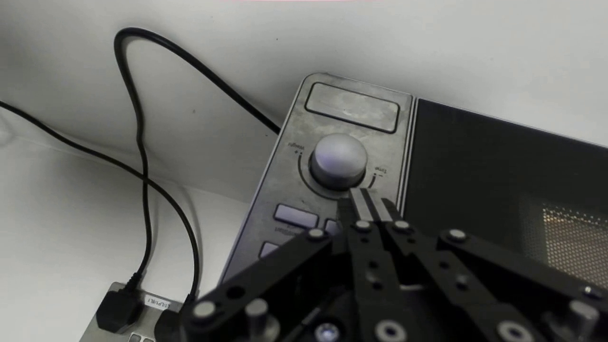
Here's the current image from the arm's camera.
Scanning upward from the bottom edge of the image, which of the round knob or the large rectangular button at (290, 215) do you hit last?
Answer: The round knob
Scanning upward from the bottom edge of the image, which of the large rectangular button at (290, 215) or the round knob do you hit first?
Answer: The large rectangular button
